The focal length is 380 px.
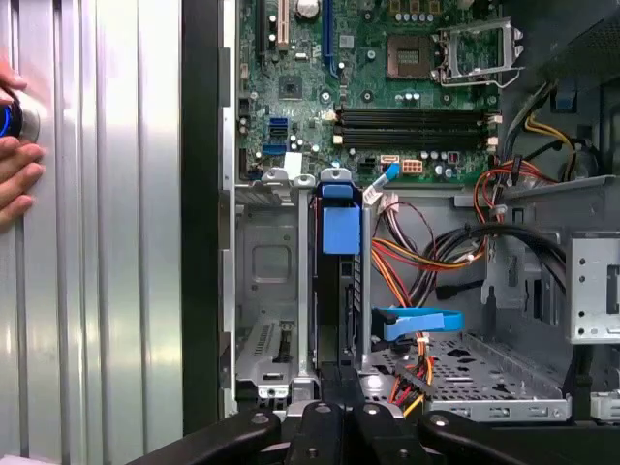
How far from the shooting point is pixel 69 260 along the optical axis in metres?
0.368

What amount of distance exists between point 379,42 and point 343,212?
224 mm

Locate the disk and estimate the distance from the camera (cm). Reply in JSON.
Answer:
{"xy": [341, 230], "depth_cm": 21.8}

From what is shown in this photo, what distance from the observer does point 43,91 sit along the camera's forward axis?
36.6 cm

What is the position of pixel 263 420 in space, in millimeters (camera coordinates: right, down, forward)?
(-13, 51, 105)

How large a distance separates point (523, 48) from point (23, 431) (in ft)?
1.924

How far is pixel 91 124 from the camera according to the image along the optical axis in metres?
0.368

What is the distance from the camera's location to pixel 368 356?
0.759 feet

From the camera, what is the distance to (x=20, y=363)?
14.49 inches

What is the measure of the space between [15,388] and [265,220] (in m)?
0.291

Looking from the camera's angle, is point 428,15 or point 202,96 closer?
point 202,96

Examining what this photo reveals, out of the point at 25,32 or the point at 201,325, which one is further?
the point at 25,32

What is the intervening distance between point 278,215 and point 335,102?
11.9 cm

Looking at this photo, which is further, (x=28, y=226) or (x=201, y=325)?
(x=28, y=226)

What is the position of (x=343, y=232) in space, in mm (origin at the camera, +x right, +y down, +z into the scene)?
(19, -3, 218)

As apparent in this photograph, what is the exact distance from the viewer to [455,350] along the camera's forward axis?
344 millimetres

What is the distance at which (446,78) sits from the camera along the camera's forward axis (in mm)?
355

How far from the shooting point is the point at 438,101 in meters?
0.361
